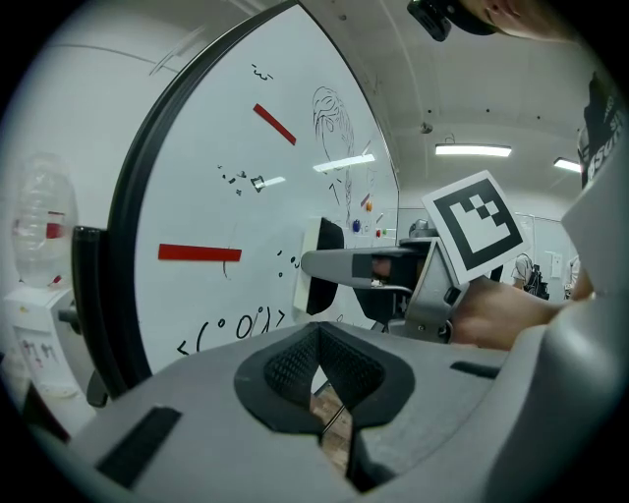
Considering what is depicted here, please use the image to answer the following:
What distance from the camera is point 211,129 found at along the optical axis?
0.276 feet

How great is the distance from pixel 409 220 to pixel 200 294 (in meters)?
3.384

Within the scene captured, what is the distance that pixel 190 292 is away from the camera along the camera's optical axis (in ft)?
0.294

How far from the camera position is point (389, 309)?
0.516 feet

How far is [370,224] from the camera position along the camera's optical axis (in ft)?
1.406

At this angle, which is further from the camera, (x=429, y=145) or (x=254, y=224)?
(x=429, y=145)

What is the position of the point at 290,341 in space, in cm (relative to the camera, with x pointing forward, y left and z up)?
(7.4, 1.4, -5.1)

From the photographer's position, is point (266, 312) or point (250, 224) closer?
point (250, 224)

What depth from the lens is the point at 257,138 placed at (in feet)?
0.392

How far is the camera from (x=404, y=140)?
2.141 m

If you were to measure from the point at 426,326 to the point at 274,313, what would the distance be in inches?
5.99

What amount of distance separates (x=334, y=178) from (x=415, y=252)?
19.7cm

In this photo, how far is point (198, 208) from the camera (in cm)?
9.0

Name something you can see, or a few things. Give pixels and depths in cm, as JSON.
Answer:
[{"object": "eraser", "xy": [322, 297], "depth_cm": 18.1}]

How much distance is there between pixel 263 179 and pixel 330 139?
169 millimetres

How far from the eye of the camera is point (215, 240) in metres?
0.104

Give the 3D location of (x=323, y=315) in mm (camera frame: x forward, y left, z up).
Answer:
(253, -14, -118)

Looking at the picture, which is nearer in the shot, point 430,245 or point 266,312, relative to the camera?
point 430,245
